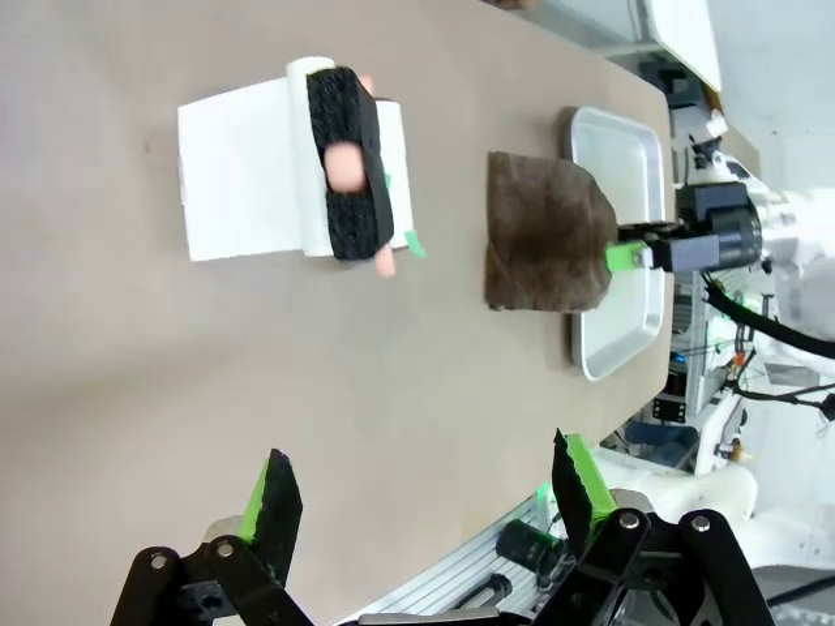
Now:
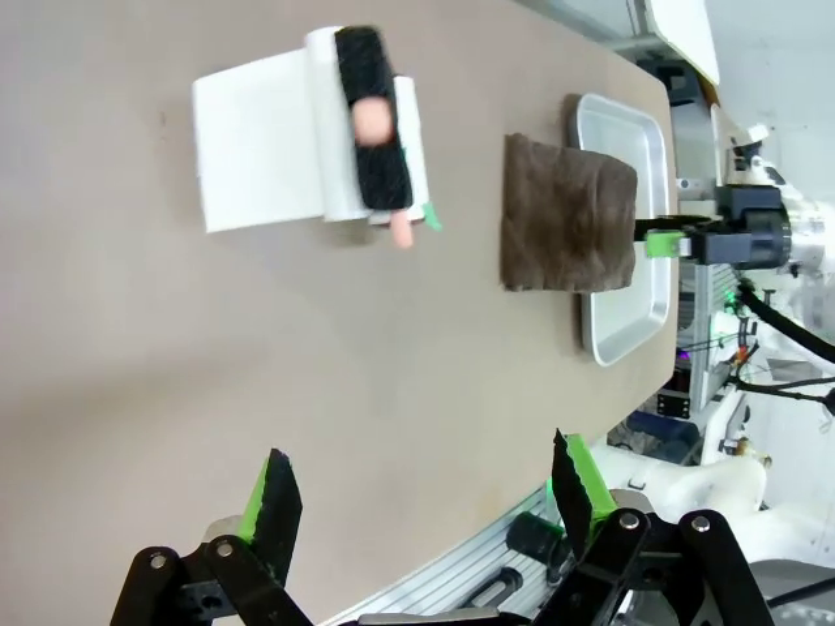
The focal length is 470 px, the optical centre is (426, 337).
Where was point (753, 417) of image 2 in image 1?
[750, 421]
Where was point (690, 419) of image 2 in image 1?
[686, 423]
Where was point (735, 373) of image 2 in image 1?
[732, 377]
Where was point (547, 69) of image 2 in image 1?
[541, 82]
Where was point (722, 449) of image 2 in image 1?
[717, 453]
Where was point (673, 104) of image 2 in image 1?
[675, 108]
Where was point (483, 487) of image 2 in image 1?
[469, 501]
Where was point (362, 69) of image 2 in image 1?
[333, 114]
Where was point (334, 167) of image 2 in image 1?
[313, 203]
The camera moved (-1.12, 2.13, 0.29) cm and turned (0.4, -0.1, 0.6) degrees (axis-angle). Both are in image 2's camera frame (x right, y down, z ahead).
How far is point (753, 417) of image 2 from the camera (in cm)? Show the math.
In image 1: (750, 421)
Lens distortion: too large to triangulate
Depth by eye ~ 328.9 cm
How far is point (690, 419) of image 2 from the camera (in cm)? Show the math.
In image 1: (686, 423)
Lens distortion: too large to triangulate
Depth by eye ~ 194.3 cm
